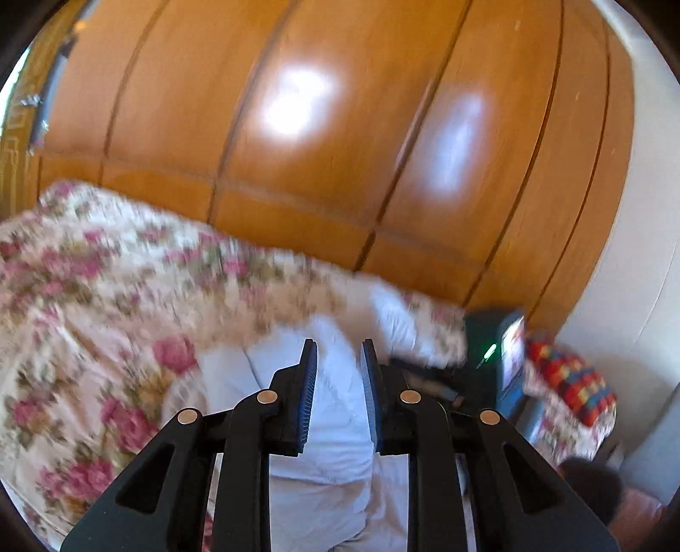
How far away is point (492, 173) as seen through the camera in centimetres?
58.2

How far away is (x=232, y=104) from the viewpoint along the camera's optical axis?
0.45 metres

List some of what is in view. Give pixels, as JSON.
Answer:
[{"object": "green light", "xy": [488, 352]}, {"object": "floral bedspread", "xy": [84, 298]}, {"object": "colourful checked cloth", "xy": [569, 381]}]

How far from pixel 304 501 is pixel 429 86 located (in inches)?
30.27

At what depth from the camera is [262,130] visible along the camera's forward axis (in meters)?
0.50

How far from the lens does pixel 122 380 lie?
7.80 inches

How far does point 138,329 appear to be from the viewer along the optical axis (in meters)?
0.27

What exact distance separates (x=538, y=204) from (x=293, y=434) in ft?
3.02

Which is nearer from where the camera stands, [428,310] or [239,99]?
[239,99]

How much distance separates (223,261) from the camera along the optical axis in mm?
488

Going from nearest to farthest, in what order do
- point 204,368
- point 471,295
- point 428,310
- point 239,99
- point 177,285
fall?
point 204,368
point 177,285
point 239,99
point 428,310
point 471,295

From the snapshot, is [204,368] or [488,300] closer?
[204,368]

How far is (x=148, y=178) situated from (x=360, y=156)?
0.53 meters

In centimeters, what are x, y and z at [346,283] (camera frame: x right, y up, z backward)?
(2.4, -0.1, -59.6)

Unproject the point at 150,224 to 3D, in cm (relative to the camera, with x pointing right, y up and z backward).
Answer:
(-41.6, 13.1, -47.0)

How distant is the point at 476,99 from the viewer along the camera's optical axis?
48.2 cm

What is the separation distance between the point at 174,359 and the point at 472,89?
0.83 m

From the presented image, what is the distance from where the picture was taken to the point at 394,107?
1.624ft
